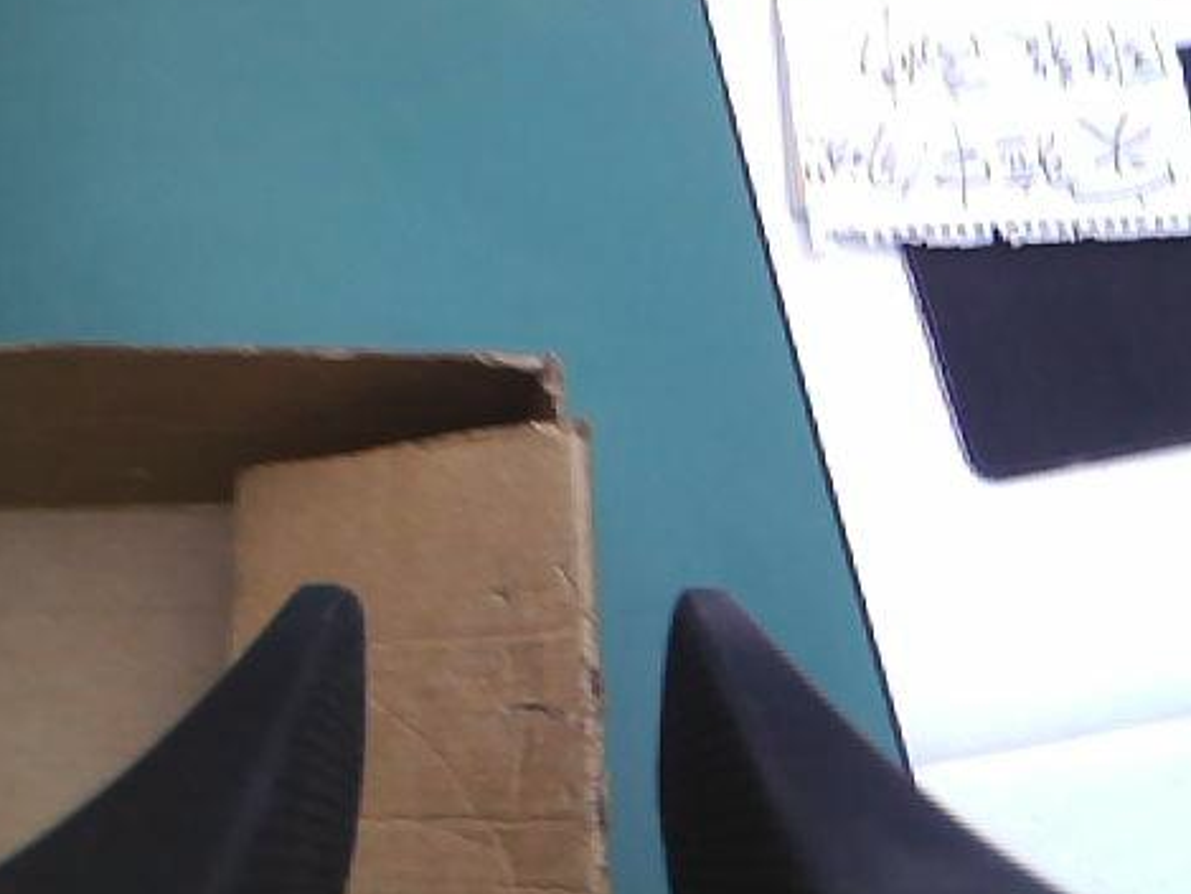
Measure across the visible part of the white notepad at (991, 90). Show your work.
Real size ≈ 15.1 cm
Opposite edges: (781, 98), (1182, 83)
Size in the image = √((1182 - 781)² + (98 - 83)²) = 401 px
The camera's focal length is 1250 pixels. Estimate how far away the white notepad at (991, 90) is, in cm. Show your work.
Depth = focal length · real size / size in the image = 1250 · 15.1 / 401 = 47.1 cm
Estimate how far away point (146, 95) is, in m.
0.43
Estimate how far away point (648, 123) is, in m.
0.43
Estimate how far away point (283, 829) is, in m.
0.09
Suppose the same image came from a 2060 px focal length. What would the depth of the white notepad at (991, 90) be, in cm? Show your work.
Depth = focal length · real size / size in the image = 2060 · 15.1 / 401 = 77.6 cm
